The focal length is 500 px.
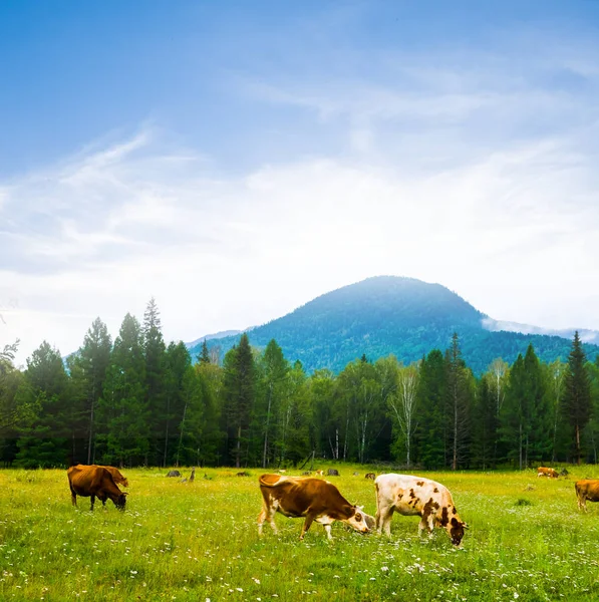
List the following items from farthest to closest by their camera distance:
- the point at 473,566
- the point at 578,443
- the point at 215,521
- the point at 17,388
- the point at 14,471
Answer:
the point at 578,443 → the point at 17,388 → the point at 14,471 → the point at 215,521 → the point at 473,566

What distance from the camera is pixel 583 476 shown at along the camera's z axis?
166 feet

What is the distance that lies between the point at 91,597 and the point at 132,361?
2025 inches

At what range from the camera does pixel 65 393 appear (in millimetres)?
56031

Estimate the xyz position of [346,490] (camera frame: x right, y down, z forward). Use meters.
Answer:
(3.05, 12.25, 32.31)

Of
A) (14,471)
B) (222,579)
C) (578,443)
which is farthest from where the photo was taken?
(578,443)

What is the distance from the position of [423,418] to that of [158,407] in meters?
37.7

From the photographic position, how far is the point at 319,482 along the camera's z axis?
1540cm

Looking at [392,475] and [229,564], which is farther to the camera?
[392,475]

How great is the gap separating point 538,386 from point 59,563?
7286 cm

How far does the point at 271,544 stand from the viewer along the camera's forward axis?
1323 cm

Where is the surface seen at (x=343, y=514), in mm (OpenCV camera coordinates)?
(1359, 6562, 15359)

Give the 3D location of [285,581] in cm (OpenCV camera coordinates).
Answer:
(-28, 557, 991)

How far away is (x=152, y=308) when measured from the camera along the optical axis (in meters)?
61.6

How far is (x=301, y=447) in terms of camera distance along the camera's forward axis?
76.7 meters

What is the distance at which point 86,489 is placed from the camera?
18859 millimetres

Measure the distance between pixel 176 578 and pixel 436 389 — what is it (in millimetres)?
68417

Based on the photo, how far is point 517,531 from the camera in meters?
17.9

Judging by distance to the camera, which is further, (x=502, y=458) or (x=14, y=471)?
(x=502, y=458)

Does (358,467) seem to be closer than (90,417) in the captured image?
No

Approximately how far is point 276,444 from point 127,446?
2215cm

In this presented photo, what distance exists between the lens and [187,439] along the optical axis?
202 ft

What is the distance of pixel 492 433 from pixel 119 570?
7187cm
